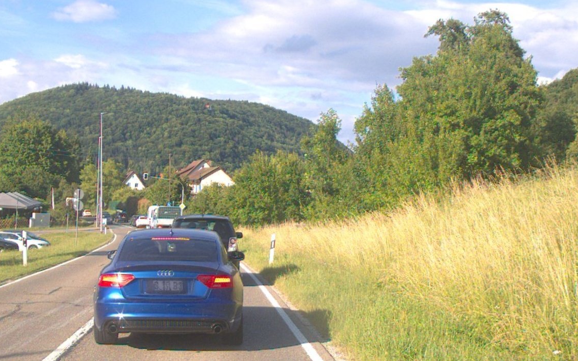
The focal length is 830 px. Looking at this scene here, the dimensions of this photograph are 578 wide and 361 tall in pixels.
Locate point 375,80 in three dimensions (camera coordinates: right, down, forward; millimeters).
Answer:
(3589, -3955, 34832)

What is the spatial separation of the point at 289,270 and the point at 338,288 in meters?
4.59

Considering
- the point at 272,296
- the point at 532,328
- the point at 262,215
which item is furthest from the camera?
the point at 262,215

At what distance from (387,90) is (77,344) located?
34.4 m

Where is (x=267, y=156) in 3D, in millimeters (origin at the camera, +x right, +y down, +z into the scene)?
(-1802, -1865, 68318)

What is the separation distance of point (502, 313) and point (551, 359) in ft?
7.18

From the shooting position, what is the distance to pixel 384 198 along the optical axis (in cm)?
3149

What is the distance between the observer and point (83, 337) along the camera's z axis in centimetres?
1041

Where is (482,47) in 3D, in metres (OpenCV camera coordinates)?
(8.92, -5.81, 38.94)

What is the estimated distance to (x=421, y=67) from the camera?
1601 inches

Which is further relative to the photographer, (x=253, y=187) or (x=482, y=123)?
(x=253, y=187)

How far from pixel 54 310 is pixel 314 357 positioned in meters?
5.96

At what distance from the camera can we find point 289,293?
54.9 ft

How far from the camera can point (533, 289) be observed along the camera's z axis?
1052 cm

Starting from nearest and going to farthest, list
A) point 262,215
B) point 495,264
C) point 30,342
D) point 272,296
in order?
point 30,342 < point 495,264 < point 272,296 < point 262,215

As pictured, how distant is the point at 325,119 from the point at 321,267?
25.6 metres

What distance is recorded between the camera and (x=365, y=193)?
32.4 m

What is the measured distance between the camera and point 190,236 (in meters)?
10.2

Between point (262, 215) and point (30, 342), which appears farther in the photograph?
point (262, 215)

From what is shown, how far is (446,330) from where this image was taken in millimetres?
10359

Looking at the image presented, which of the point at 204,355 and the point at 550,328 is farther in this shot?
the point at 204,355

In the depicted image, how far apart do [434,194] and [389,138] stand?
23.4ft

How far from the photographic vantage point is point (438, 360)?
7436 millimetres
